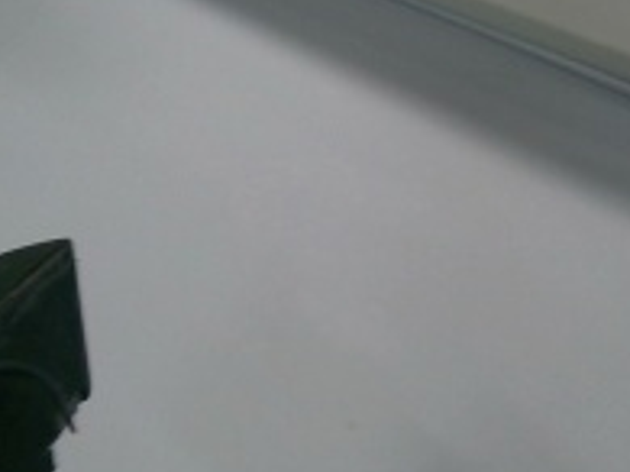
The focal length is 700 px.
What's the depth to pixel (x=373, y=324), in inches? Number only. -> 7.4
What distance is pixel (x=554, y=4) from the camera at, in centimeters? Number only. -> 23.4
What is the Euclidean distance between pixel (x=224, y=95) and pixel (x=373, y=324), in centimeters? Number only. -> 11.2
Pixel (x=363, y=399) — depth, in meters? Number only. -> 0.175
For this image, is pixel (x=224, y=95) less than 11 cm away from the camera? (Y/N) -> N
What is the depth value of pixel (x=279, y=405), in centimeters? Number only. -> 17.8
